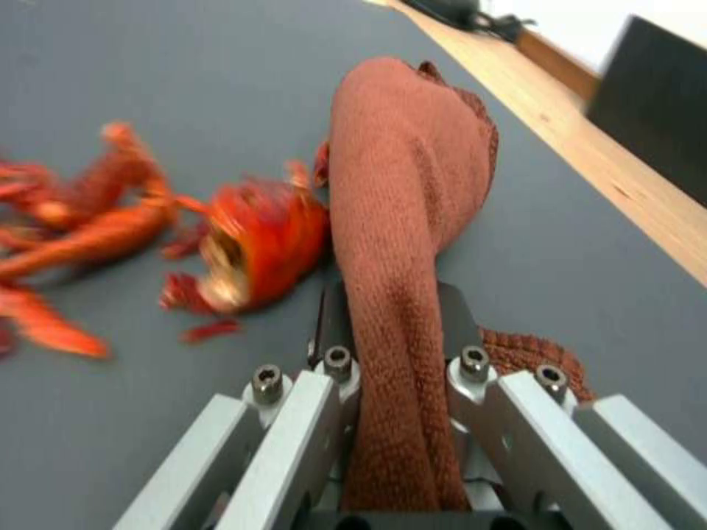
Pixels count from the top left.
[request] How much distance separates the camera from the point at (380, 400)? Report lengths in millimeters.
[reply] Roughly 88 millimeters.
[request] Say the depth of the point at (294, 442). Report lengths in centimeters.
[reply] Depth: 6.8 centimeters.
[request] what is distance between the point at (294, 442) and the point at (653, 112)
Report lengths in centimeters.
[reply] About 46.1 centimeters.
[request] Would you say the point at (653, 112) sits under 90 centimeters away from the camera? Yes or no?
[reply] Yes
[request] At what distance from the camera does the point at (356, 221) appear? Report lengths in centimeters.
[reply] It's roughly 10.5 centimeters from the lens.
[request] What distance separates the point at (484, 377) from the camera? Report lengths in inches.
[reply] Somewhere near 3.6 inches.
